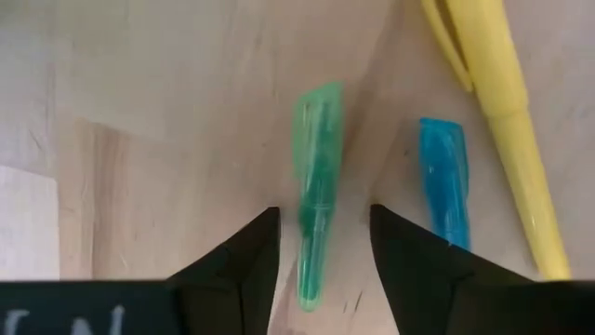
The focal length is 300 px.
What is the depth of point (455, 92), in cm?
8.8
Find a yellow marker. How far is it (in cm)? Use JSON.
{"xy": [507, 121], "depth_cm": 8.6}
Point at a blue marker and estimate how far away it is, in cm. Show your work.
Position in the image: (442, 190)
Edges: (422, 185), (467, 182)
Apparent span = √((467 - 422)² + (185 - 182)²) = 45 px
True span ≈ 1.4 cm
Depth = focal length · true span / apparent span = 300 · 1.4 / 45 = 9.3 cm
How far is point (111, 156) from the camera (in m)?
0.102
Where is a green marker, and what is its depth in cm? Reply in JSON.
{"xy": [314, 190], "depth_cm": 10.3}
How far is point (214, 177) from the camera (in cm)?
10.4
